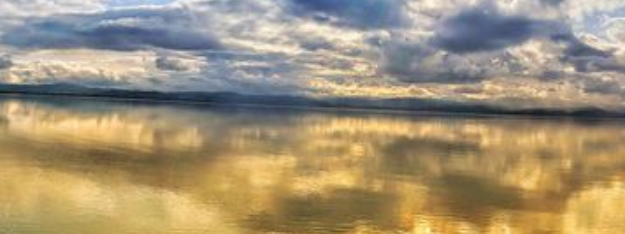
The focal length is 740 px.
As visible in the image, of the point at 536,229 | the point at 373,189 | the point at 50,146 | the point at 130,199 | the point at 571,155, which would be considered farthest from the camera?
the point at 571,155

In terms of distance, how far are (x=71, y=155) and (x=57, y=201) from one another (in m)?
23.2

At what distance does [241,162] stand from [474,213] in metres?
26.7

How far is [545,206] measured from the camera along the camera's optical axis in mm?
36017

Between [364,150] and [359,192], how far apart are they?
35979 mm

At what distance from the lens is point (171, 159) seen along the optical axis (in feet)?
189

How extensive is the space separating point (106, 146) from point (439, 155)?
30299mm

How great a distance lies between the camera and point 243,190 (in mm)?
39741

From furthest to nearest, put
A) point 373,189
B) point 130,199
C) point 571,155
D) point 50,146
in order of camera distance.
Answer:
point 571,155
point 50,146
point 373,189
point 130,199

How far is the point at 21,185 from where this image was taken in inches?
1516

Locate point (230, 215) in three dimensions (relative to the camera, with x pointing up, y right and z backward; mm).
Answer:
(-4115, -3359, -31615)

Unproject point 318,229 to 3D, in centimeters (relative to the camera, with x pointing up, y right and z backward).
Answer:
(-433, 28, -2875)

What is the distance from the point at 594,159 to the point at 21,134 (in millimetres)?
58573

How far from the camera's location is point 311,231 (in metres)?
28.3

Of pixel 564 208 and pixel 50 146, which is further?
pixel 50 146

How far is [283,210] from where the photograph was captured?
33439mm

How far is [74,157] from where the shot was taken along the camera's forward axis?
55.0 metres

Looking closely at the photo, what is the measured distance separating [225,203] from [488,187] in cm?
1729

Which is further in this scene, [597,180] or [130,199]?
[597,180]

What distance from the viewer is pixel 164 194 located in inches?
1474

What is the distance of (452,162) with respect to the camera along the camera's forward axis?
204 ft

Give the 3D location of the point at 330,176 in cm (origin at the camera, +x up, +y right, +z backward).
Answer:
(-387, 125, -4816)

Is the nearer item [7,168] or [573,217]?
[573,217]
